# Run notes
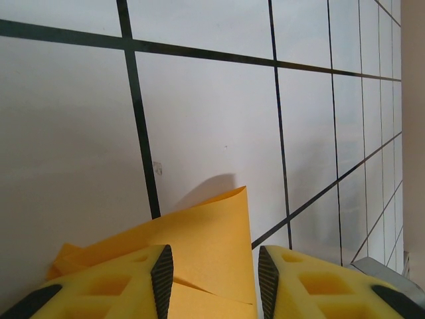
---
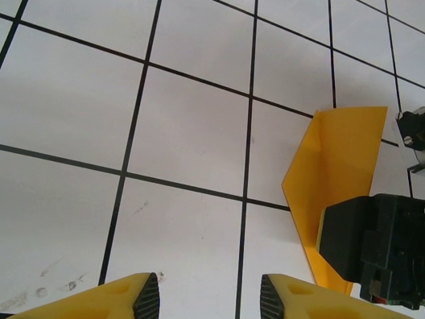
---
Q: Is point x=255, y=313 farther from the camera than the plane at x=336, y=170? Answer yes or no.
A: no
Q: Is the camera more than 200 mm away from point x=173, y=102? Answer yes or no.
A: yes
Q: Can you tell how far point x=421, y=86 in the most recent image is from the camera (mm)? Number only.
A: 421
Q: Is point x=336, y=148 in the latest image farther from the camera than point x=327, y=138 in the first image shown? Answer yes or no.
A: yes
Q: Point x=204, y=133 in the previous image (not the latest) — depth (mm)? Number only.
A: 117
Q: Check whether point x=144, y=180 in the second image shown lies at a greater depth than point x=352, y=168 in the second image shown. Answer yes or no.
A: no
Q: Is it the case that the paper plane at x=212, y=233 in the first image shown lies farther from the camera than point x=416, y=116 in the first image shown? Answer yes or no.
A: no
